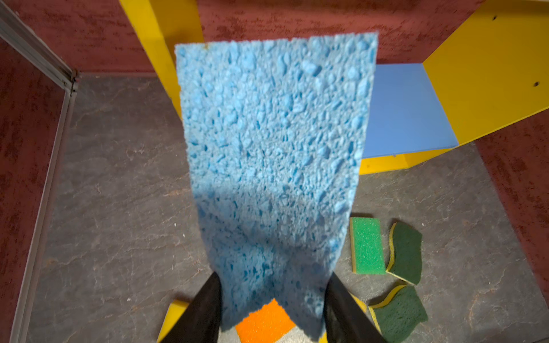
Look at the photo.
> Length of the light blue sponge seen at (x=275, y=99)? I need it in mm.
About 105 millimeters
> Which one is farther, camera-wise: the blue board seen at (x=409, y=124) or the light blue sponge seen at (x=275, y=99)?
The blue board
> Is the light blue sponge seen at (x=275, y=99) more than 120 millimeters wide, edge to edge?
No
